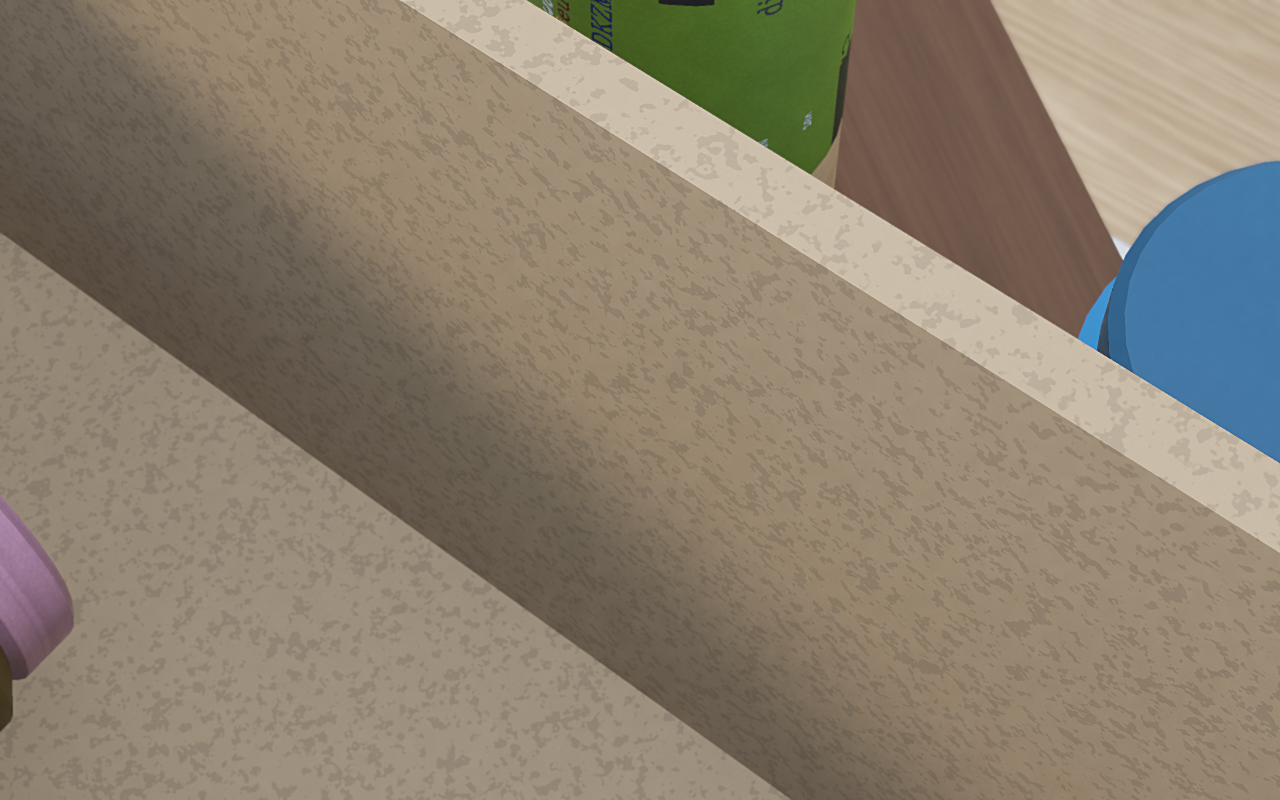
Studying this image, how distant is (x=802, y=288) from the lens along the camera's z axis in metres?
0.298

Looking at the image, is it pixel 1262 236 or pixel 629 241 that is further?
pixel 1262 236

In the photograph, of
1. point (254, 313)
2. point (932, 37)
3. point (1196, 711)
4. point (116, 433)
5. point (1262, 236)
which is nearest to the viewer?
point (1196, 711)

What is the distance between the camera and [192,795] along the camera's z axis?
1.423 feet

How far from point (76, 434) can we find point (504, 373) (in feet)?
0.425

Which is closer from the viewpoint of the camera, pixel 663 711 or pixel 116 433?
pixel 663 711

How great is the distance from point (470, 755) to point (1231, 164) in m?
1.259

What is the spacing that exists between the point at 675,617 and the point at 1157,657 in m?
0.115

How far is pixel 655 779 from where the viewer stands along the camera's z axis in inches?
17.13

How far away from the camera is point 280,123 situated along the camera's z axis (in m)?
0.365

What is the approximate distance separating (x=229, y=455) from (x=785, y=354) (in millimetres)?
185

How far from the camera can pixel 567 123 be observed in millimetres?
307

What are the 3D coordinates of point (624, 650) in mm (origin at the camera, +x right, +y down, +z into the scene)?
(-3, 45, 433)

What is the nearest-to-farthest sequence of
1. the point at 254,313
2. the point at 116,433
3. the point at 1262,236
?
the point at 1262,236
the point at 254,313
the point at 116,433

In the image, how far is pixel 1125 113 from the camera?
162.5 centimetres

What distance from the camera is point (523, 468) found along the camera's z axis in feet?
1.318

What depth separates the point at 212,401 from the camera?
0.475 m

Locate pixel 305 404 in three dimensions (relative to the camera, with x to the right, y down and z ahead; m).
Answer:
(-0.062, 0.001, 0.450)

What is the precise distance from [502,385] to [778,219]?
0.098 metres

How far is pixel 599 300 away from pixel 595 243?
0.014 metres

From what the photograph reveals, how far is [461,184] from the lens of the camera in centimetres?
33.9

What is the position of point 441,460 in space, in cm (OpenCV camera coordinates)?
(-3.5, 1.1, 42.4)

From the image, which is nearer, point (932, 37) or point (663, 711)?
point (663, 711)
